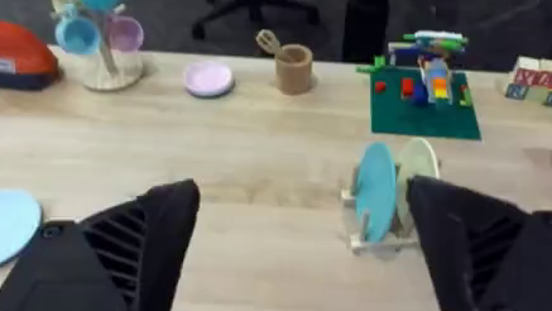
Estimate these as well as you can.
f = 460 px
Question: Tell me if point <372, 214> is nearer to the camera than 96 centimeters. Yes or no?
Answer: yes

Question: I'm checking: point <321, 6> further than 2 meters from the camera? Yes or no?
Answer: yes

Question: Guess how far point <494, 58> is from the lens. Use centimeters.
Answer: 226.7 centimeters

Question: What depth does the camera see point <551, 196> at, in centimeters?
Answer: 59.0 centimeters

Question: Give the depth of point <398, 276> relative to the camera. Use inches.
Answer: 20.4 inches

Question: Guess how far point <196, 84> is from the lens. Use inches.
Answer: 29.4 inches

